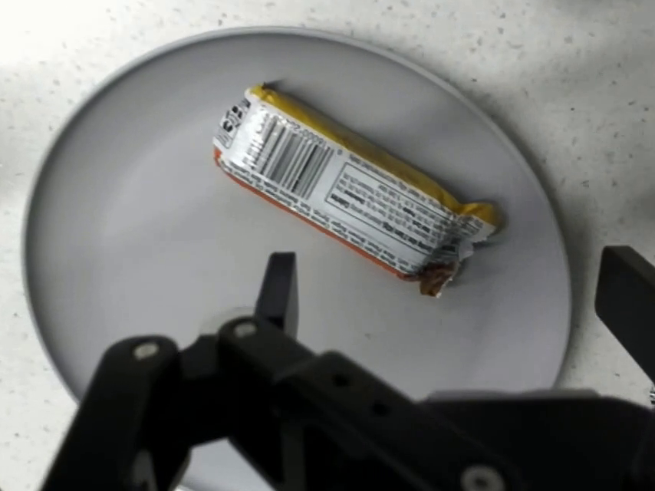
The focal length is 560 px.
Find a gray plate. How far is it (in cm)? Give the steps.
Pixel: (151, 238)
Edges: (29, 211), (553, 214)
Size in the image = sqrt((553 - 29)^2 + (214 - 211)^2) = 524 px
Actual size ≈ 24.3 cm
Depth = focal length * actual size / size in the image = 560 * 24.3 / 524 = 26.0 cm
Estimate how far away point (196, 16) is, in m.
0.243
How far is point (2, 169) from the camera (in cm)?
28.0
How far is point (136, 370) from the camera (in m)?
0.100
